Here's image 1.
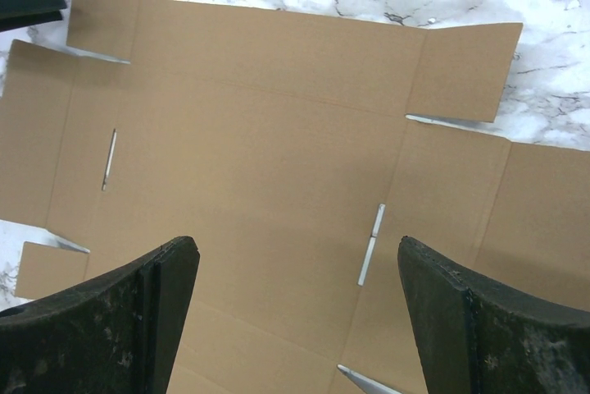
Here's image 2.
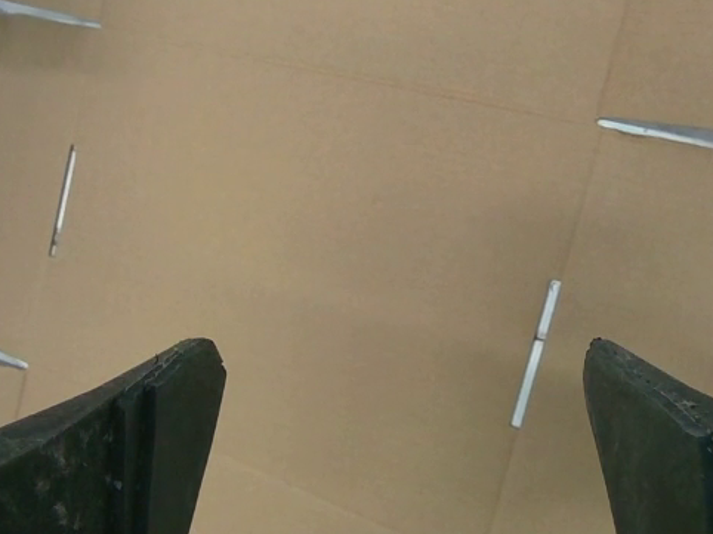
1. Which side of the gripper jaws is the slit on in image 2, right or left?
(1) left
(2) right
(1)
